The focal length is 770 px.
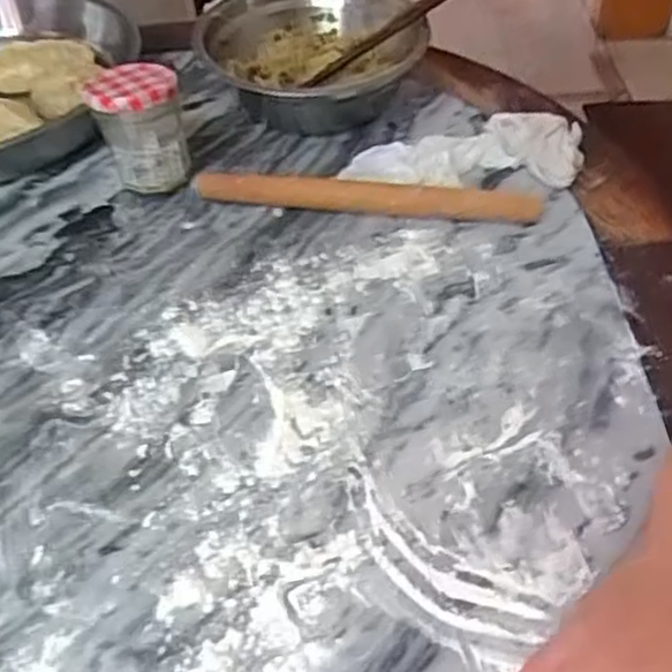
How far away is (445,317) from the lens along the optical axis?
572 millimetres

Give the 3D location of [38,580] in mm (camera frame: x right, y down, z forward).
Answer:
(-167, 141, 448)

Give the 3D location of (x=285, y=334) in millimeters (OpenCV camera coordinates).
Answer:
(-34, 1, 571)

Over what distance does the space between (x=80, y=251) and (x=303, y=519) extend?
1.030 feet

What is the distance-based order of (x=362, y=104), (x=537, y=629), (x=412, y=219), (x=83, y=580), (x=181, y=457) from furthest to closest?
(x=362, y=104), (x=412, y=219), (x=181, y=457), (x=83, y=580), (x=537, y=629)

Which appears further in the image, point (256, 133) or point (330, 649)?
point (256, 133)

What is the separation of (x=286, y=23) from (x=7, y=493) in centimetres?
53.9

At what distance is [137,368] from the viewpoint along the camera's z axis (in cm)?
55.8

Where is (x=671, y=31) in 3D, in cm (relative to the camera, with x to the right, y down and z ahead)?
(110.1, -98.3, 249.7)

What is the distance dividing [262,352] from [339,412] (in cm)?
7.9

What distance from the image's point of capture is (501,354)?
1.776 feet

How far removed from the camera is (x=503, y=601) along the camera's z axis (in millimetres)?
414

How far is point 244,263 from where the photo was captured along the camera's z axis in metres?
0.626

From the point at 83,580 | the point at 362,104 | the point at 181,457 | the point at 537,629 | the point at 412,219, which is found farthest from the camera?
the point at 362,104

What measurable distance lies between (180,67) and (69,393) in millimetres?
443

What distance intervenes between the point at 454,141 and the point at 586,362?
27.2cm

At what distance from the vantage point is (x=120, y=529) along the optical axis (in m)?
0.466

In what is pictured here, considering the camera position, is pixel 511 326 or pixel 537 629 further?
pixel 511 326

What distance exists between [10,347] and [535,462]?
14.90 inches

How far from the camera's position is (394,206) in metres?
0.647

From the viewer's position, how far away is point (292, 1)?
80.5cm

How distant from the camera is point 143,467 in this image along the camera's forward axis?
0.498 meters

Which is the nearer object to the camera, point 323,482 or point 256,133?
point 323,482
